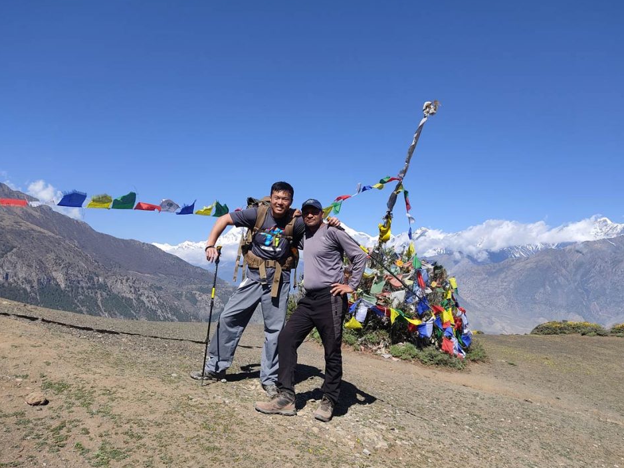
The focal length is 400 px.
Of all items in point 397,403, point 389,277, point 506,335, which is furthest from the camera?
point 506,335

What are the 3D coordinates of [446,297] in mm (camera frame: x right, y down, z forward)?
(4205, 1995, 12496)

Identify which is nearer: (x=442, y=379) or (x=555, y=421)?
(x=555, y=421)

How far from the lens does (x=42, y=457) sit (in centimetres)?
331

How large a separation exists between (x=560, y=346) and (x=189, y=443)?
1713cm

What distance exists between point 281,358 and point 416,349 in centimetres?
704

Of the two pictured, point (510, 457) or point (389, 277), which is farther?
point (389, 277)

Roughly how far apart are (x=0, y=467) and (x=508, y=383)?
10013 mm

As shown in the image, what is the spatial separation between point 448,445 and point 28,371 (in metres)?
5.13

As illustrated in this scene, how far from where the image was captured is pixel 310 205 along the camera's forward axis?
16.9ft

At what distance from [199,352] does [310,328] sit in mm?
3549

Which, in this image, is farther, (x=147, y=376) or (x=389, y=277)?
(x=389, y=277)

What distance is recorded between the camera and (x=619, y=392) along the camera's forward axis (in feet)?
32.6

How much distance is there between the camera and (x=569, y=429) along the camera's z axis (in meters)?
6.56

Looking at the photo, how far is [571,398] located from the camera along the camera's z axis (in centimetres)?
900

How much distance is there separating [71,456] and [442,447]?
3852 mm

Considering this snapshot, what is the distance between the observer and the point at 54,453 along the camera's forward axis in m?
3.37

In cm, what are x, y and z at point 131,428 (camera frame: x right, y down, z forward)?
(-174, 188, 391)

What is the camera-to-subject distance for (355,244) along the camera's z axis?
509 cm

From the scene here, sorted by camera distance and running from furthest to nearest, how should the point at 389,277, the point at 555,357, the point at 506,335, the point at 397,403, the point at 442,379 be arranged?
1. the point at 506,335
2. the point at 555,357
3. the point at 389,277
4. the point at 442,379
5. the point at 397,403

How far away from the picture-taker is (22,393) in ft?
14.1

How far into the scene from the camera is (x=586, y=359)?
13623 millimetres

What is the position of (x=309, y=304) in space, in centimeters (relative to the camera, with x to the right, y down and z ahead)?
(-3, 90, 510)
